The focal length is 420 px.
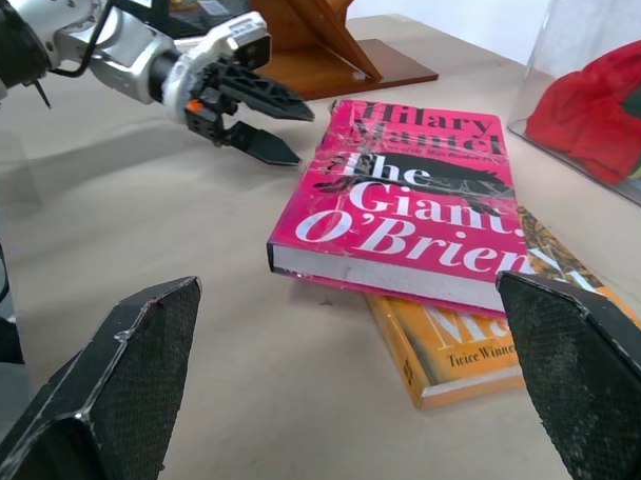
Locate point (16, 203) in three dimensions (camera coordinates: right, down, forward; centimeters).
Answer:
(-26.0, -3.1, 34.4)

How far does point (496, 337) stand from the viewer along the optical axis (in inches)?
9.59

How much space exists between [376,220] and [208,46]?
21.2cm

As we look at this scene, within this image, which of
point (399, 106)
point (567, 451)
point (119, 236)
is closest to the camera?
point (567, 451)

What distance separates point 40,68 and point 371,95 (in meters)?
0.375

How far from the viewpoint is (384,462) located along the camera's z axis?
207 millimetres

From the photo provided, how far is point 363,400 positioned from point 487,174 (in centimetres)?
19.8

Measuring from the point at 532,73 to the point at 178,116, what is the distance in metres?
0.376

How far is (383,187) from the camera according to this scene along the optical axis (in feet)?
0.988

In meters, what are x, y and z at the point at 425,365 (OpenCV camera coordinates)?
(0.058, 0.069, 0.227)

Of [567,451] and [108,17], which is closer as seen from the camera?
[567,451]

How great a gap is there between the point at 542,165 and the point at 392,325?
0.976ft

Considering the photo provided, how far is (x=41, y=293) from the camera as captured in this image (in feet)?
0.911

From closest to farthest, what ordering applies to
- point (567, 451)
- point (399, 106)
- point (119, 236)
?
point (567, 451) → point (119, 236) → point (399, 106)

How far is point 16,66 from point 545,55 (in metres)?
0.489

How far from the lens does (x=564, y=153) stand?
43.9cm

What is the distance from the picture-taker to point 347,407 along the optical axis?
0.229 m

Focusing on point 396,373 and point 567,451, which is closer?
point 567,451

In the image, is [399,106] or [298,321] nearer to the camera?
[298,321]

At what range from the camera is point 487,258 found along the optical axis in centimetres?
25.2

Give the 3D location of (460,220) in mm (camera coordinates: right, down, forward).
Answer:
(94, -13, 279)

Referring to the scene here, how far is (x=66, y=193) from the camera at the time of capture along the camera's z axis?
35.6 centimetres

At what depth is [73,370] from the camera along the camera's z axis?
0.199ft
